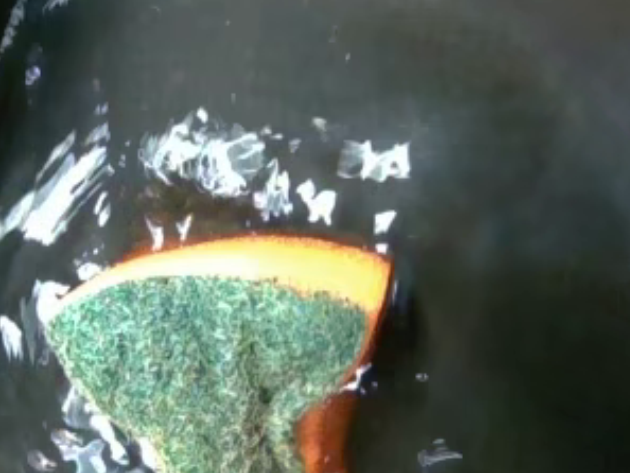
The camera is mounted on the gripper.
Tell me the distance from the viewpoint to the spot at (22, 198). Report lengths in millimetres. Reply in plain English.

I'd say 134 millimeters.

What's the distance from my viewpoint to the spot at (423, 327)? Report lengths in millimetres. Reply in plain English.

Its depth is about 126 millimeters.

I need the actual distance from the spot at (77, 158) to the spot at (213, 357), not the on-screen one. Report lengths in millimetres. Reply in plain English.

Around 56 millimeters.

How far does the camera sit from the spot at (213, 357)? Report lengths in millimetres. Reply in plain English.

It's about 101 millimeters away.

